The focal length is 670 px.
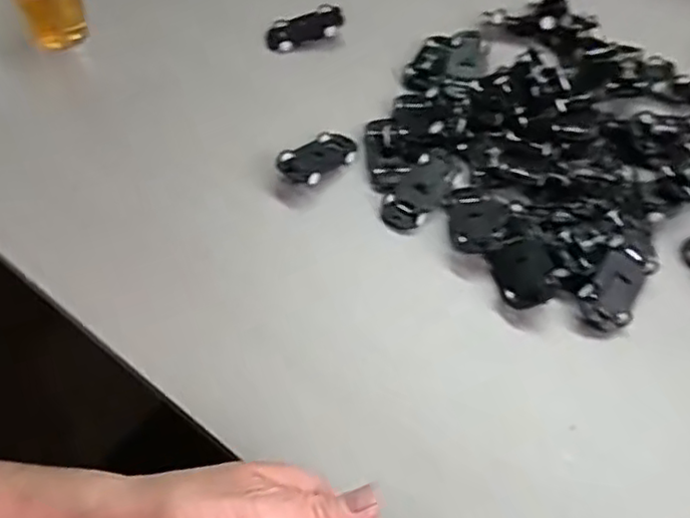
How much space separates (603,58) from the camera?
528 mm

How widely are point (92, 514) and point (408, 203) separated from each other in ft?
0.897

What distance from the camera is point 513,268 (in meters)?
0.416

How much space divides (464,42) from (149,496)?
1.390 ft

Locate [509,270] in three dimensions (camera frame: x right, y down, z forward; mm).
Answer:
(101, 8, 416)

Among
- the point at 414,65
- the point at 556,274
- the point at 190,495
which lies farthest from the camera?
the point at 414,65

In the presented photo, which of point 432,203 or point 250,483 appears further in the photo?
point 432,203

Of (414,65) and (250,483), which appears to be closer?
(250,483)

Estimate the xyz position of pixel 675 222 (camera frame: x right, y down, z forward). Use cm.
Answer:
(21.6, -2.3, 44.8)

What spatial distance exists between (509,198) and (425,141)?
0.070m

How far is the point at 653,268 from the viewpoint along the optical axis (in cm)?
41.2

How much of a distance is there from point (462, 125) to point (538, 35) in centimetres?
14.5

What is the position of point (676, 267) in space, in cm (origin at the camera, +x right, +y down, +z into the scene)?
(20.8, 0.6, 42.7)

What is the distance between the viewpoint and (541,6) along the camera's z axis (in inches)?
22.62

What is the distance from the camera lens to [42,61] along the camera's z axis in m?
0.559

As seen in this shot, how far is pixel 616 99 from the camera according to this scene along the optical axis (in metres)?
0.507

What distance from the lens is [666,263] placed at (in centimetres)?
42.8

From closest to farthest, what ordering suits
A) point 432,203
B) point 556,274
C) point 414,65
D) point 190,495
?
point 190,495, point 556,274, point 432,203, point 414,65

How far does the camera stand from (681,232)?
445 millimetres

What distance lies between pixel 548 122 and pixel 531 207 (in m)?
0.063

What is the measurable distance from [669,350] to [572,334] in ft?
0.182

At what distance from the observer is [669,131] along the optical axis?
0.476m
